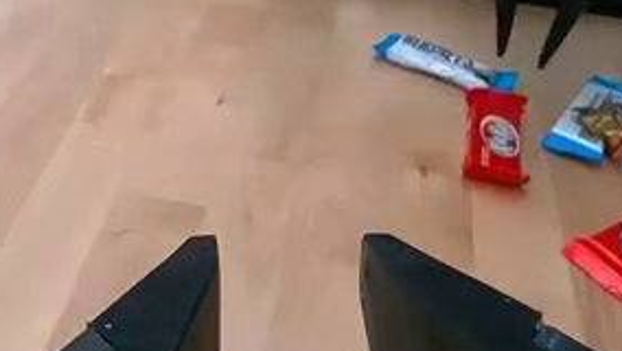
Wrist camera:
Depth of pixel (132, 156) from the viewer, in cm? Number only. 39.9
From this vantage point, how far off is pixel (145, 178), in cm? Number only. 38.8
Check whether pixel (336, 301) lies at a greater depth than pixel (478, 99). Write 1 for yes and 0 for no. 0
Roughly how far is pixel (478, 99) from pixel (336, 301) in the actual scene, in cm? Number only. 18.5
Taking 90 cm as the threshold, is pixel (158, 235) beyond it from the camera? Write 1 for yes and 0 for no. 0
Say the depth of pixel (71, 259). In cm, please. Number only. 33.9
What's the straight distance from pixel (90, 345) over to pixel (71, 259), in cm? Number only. 28.9
